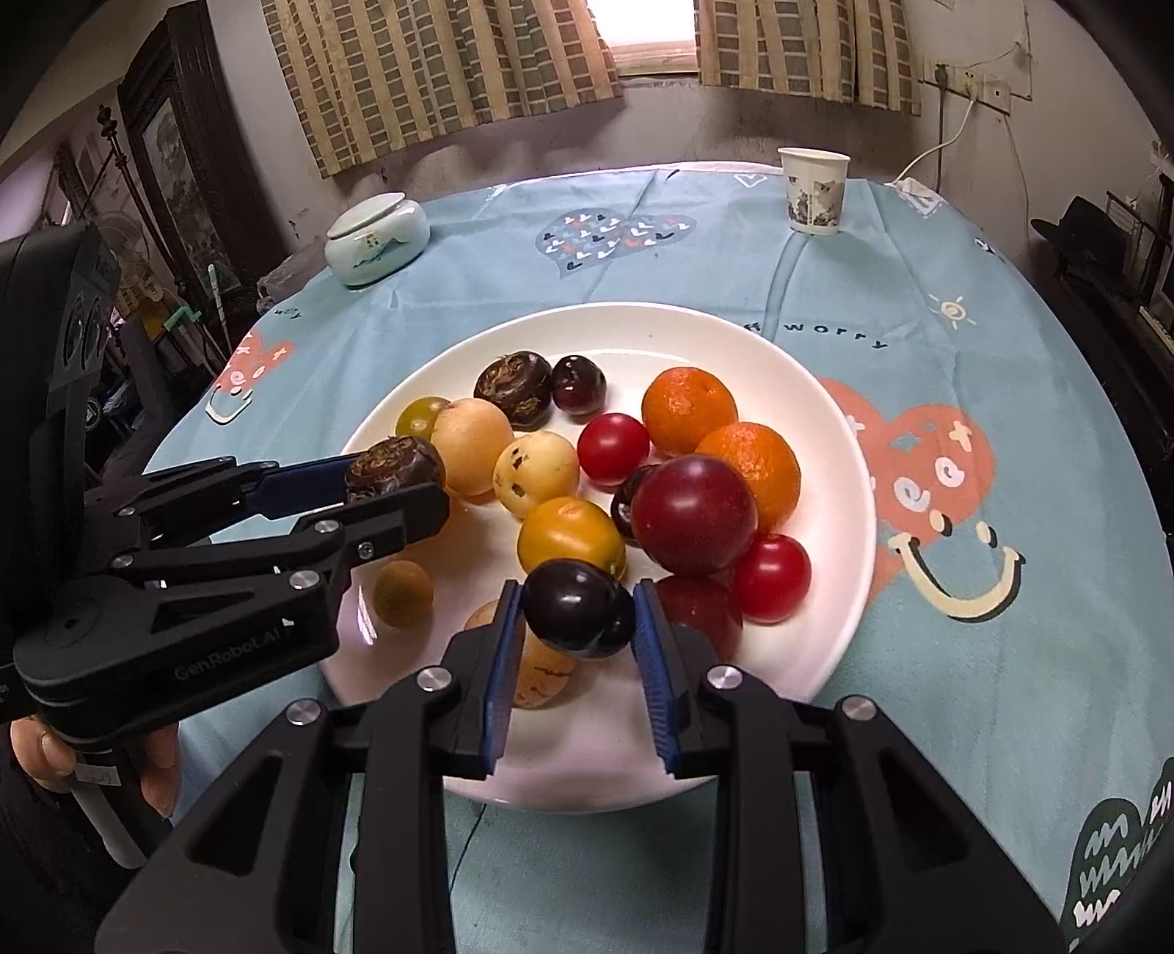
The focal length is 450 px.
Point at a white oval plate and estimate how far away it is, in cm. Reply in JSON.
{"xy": [580, 753], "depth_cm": 13.8}
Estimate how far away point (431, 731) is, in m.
0.067
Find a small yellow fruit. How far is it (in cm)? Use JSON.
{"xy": [401, 594], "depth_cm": 17.3}
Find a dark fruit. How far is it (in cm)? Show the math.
Location: (585, 614)
Edge pixels: (559, 652), (596, 567)
Apparent span = √((596 − 559)² + (652 − 567)²) = 93 px
Actual span ≈ 2.4 cm
Depth = focal length × actual span / apparent span = 450 × 2.4 / 93 = 11.6 cm
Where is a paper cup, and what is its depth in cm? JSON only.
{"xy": [817, 173], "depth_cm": 29.8}
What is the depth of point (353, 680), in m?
0.150
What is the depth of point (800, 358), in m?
0.246
